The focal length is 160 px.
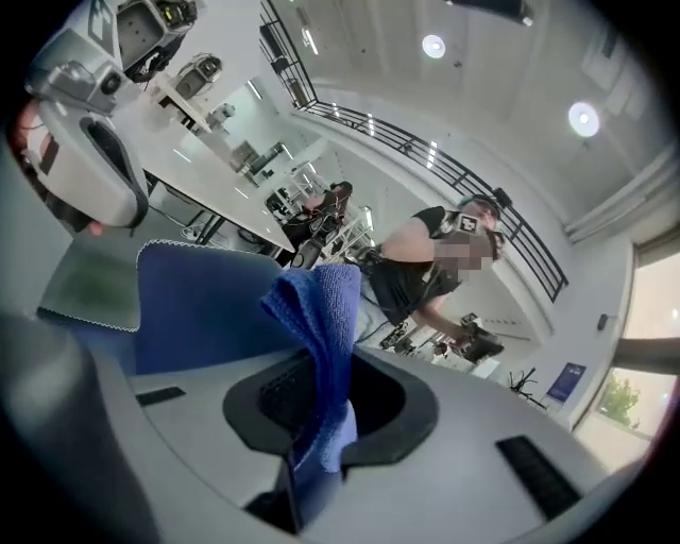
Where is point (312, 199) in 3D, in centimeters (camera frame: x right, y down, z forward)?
(-27.9, -74.6, 163.1)

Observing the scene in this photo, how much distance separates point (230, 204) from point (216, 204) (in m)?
0.101

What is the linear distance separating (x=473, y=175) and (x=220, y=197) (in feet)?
12.034

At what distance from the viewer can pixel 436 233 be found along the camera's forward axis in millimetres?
488

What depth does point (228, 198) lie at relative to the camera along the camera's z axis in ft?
1.562

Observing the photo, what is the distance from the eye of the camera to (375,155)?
8.397 feet

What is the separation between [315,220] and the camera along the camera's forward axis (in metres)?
1.602

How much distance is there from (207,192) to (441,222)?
2.448 feet

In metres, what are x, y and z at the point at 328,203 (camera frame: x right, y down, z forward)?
(-0.104, -0.675, 1.588)

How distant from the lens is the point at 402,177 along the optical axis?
7.638ft

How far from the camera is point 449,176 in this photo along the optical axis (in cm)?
233.1

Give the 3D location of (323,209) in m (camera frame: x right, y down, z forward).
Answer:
(-0.158, -0.605, 1.587)

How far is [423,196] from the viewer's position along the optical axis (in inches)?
85.48

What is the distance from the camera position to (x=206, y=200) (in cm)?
32.2

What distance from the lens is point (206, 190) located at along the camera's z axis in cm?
35.5
